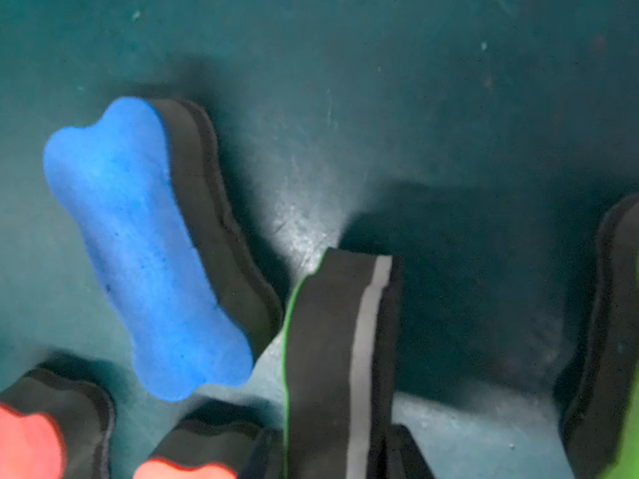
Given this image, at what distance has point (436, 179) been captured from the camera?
0.10m

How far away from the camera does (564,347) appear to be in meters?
0.11

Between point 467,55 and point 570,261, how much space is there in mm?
53

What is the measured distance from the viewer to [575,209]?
99mm

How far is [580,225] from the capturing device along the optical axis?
0.10 m

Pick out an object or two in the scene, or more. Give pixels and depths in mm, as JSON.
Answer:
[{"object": "green eraser", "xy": [338, 346], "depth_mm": 83}, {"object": "dark green mat", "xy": [423, 19], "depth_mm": 97}, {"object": "loose blue eraser", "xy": [148, 250], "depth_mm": 104}]

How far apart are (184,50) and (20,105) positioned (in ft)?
0.19

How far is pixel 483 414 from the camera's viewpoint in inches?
4.60

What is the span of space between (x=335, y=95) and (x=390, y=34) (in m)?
0.02

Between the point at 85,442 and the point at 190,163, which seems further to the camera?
the point at 85,442

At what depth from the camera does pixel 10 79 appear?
0.13 m

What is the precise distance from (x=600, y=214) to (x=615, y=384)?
0.117ft

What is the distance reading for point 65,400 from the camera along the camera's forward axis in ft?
0.45

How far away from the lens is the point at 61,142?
103 mm

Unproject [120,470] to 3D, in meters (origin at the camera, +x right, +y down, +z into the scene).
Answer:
(-0.073, 0.079, 0.156)

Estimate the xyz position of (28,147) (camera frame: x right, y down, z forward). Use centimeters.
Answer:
(-9.3, -2.8, 13.0)

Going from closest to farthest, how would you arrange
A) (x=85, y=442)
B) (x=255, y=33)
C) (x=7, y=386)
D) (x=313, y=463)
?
(x=313, y=463) < (x=255, y=33) < (x=85, y=442) < (x=7, y=386)

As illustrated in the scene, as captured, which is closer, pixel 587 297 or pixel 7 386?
pixel 587 297
